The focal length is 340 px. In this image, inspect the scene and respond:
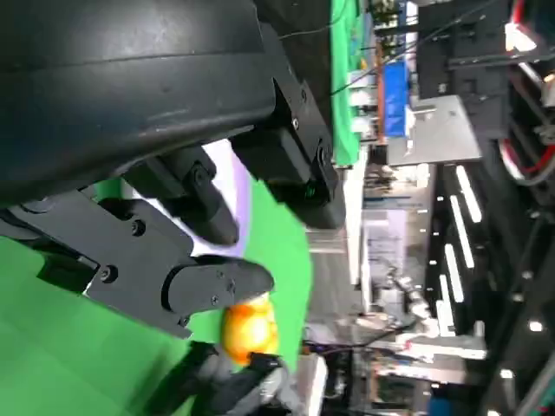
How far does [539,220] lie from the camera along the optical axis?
13.151ft

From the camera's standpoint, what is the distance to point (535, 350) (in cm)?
429.2

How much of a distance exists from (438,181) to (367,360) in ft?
13.049

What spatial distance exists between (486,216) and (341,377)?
377.2 centimetres

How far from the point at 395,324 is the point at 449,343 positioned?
1.291ft

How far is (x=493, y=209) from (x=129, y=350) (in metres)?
5.634

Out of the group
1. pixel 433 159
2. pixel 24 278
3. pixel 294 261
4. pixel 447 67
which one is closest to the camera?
pixel 24 278

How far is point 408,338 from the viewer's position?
2567 millimetres

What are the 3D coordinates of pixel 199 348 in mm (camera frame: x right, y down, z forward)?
(-71, 122, 295)

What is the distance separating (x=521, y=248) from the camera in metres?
4.449

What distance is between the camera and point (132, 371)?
24.6 cm

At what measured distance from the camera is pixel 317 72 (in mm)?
974

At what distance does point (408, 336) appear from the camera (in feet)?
8.428

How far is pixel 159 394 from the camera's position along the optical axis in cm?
27.4

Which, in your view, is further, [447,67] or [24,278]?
[447,67]

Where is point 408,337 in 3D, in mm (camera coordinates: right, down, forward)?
(956, 973, 2565)

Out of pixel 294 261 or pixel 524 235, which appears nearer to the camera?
pixel 294 261

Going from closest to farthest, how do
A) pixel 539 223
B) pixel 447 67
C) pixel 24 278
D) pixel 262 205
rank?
pixel 24 278, pixel 262 205, pixel 447 67, pixel 539 223

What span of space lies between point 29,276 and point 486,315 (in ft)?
20.532

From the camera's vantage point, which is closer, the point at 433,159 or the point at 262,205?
the point at 262,205

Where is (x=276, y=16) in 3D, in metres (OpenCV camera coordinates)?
(-0.016, -0.507, 0.889)

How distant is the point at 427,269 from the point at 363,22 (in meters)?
5.422

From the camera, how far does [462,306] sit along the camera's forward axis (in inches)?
223.22
